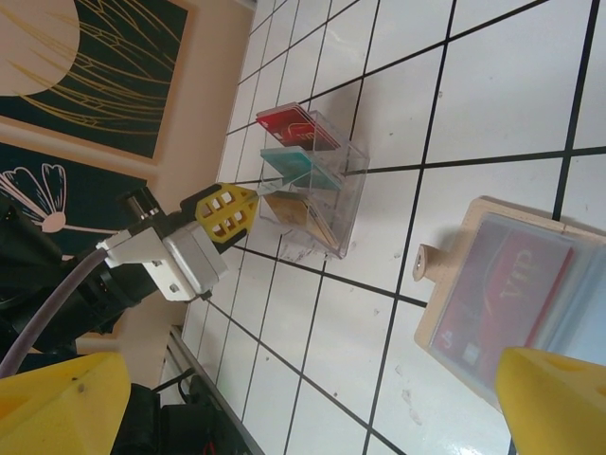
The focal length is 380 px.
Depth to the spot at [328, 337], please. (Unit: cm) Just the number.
33.7

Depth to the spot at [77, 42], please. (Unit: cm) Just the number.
64.8

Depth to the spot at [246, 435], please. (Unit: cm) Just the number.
41.8

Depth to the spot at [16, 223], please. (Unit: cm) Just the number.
23.4

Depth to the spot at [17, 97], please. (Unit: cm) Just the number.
61.2

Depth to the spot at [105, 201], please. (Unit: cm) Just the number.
68.3

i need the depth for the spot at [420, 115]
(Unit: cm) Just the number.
29.4

